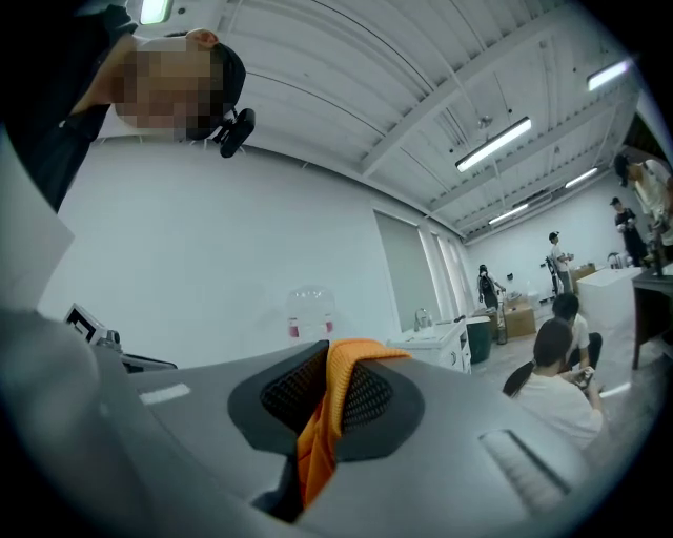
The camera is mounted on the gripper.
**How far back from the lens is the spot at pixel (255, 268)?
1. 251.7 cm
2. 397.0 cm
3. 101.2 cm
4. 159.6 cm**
3

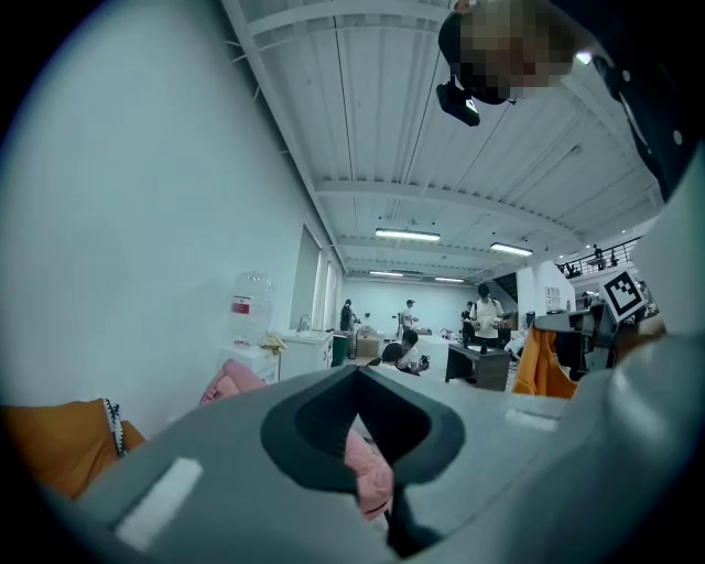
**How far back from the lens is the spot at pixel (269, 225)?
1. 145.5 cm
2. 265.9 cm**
1

